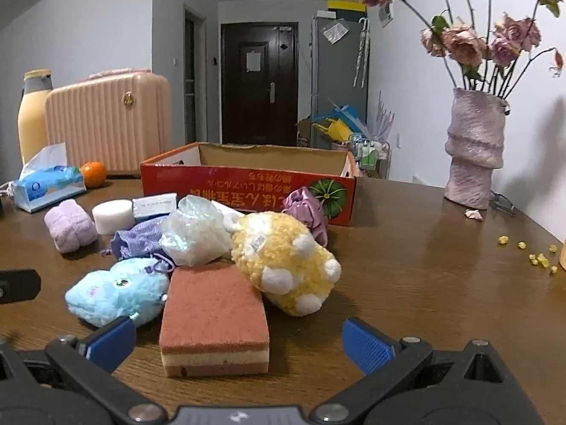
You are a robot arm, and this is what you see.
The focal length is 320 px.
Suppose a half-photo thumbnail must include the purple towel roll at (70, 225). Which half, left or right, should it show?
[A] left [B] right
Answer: [A] left
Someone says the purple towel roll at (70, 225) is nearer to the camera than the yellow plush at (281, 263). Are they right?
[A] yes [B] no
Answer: [B] no
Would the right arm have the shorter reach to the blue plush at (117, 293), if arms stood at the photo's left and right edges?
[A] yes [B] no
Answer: [B] no
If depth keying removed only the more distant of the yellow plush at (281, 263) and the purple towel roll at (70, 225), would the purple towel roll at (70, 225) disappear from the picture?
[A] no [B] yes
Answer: [B] yes
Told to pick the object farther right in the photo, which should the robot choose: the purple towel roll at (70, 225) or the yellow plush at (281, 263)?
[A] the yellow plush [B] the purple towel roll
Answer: [A] the yellow plush
